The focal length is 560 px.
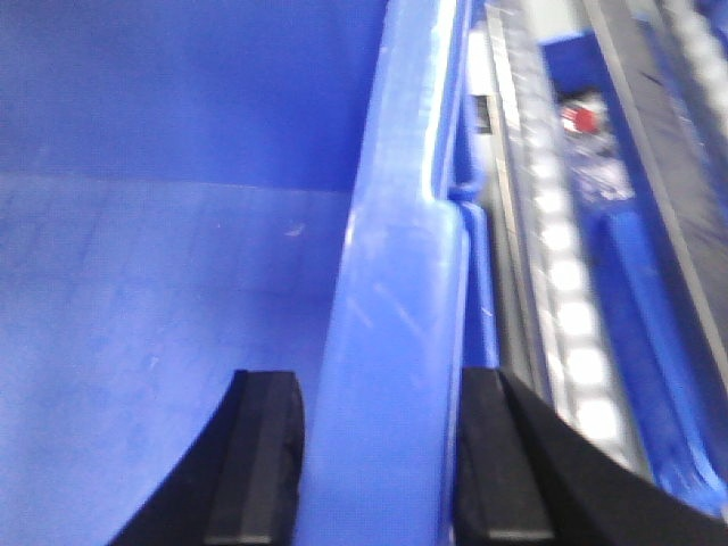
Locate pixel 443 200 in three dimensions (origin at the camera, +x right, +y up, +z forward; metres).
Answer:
(0.017, 0.011, 0.119)

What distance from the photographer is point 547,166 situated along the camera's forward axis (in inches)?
18.42

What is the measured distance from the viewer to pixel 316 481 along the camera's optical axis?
9.1cm

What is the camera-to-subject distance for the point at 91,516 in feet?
0.820

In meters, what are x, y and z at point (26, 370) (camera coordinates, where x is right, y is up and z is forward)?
(-0.169, -0.058, 0.283)

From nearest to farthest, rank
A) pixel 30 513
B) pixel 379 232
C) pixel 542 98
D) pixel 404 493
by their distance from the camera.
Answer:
pixel 404 493
pixel 379 232
pixel 30 513
pixel 542 98

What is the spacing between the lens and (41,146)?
309 mm

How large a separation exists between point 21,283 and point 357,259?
0.267 m

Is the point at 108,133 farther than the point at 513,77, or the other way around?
the point at 513,77

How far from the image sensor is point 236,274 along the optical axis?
0.297m

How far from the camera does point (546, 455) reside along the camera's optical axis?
8.1cm

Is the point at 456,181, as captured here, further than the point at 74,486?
No

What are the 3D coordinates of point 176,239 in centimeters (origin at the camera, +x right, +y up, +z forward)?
(-10.3, 0.8, 30.8)

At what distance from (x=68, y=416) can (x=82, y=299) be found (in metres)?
0.061

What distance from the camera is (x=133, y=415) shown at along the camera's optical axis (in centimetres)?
26.8

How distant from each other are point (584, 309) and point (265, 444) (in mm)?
342

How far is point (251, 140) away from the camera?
11.26 inches

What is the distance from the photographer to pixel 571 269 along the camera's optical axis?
1.340 feet

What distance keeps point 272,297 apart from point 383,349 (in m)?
0.196

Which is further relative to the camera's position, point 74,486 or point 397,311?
point 74,486

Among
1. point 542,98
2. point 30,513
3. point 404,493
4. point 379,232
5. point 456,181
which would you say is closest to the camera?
point 404,493

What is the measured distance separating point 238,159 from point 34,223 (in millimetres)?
125

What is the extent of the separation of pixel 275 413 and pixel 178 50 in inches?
7.56
